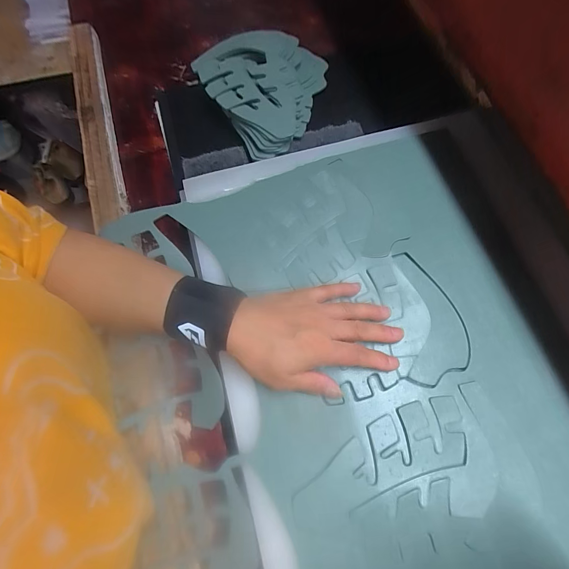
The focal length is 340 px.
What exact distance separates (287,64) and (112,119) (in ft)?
0.797

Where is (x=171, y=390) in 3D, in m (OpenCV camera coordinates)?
(-0.113, 0.106, 0.335)

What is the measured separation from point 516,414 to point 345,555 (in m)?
0.180

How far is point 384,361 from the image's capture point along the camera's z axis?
0.292m

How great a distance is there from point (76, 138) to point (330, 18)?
2.691 feet

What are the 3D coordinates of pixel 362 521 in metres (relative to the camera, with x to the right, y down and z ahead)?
(0.061, 0.185, 0.262)

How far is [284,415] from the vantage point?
0.958 feet

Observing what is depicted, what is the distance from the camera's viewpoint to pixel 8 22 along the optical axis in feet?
2.673

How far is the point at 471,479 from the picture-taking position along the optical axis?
0.268 m

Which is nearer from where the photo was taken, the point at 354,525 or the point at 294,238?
the point at 354,525

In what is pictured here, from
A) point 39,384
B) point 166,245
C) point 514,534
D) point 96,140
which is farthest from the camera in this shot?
point 96,140

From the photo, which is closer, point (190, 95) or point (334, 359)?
point (334, 359)

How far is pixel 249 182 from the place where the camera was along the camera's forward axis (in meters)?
0.381

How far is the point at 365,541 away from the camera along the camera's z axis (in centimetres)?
25.7

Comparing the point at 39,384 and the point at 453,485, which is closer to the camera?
the point at 39,384

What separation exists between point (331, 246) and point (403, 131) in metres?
0.177

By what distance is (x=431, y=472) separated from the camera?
269mm

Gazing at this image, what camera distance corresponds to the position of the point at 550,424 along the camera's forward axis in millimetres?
283

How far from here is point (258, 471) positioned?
0.279m

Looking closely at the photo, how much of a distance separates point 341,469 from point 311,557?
0.065 metres

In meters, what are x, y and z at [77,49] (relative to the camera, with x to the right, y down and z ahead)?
(-0.304, -0.345, 0.493)

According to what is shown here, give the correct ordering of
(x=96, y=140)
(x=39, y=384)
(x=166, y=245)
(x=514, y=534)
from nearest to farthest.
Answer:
1. (x=39, y=384)
2. (x=514, y=534)
3. (x=166, y=245)
4. (x=96, y=140)

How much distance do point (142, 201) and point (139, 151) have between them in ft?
0.259
